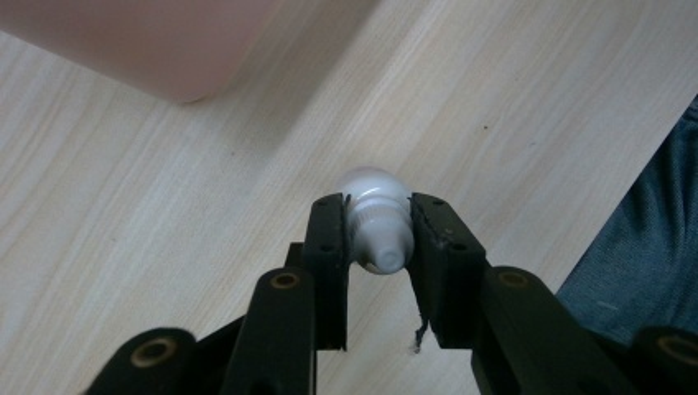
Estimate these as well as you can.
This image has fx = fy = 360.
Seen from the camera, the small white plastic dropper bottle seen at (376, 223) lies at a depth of 0.084 m.
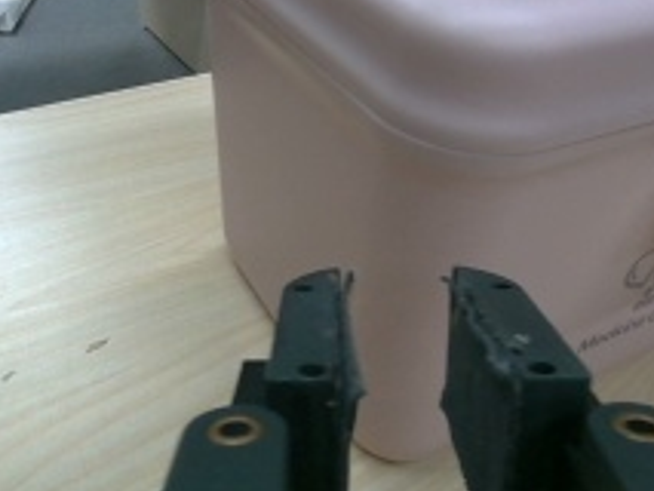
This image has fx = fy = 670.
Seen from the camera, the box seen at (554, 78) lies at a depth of 0.142 m.
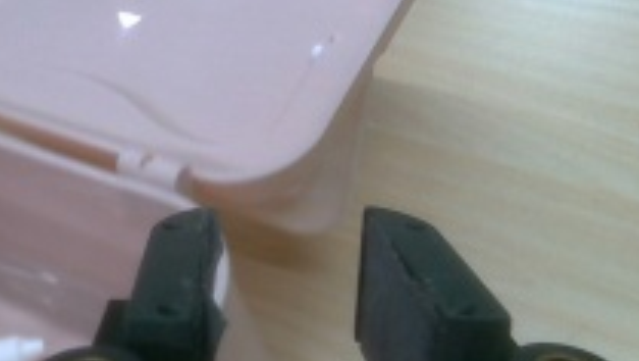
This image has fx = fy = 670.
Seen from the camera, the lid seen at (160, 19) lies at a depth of 0.270 m.
